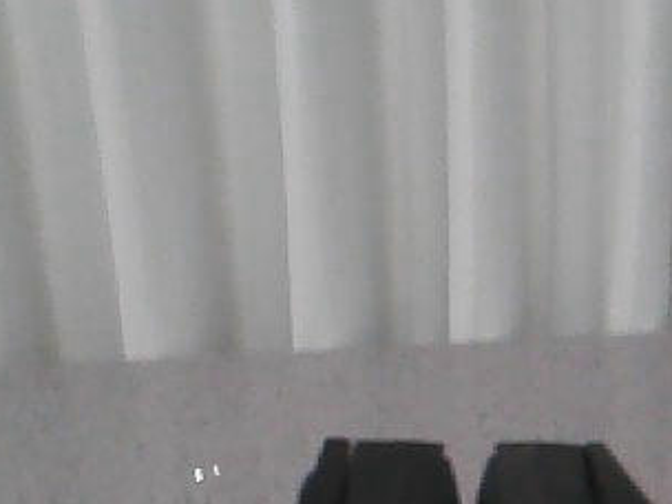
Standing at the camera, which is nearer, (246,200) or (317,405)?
(317,405)

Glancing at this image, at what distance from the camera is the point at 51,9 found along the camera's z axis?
79.3 centimetres

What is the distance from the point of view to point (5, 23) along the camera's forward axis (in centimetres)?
80.6

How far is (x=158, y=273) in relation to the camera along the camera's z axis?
0.859 meters

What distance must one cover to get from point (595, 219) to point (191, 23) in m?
0.340

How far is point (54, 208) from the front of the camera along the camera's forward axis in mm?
857

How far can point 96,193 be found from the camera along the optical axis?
843mm

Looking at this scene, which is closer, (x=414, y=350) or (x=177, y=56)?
(x=177, y=56)

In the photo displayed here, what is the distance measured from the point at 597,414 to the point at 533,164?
204mm

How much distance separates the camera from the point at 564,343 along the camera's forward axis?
852 mm

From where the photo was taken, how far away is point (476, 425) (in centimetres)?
73.8

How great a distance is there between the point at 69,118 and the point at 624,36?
16.10 inches

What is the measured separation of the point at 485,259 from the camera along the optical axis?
84.3 cm

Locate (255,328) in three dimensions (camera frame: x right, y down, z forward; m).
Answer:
(-0.064, 0.062, 0.888)

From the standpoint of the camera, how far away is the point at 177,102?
81.6 cm

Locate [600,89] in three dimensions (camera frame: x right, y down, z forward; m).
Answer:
(0.199, -0.123, 0.804)

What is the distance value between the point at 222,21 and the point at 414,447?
714 millimetres

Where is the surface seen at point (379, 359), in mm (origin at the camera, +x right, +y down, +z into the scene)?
(34, 85, 855)

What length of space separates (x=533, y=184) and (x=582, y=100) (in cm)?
7.5

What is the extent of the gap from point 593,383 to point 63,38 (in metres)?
0.453
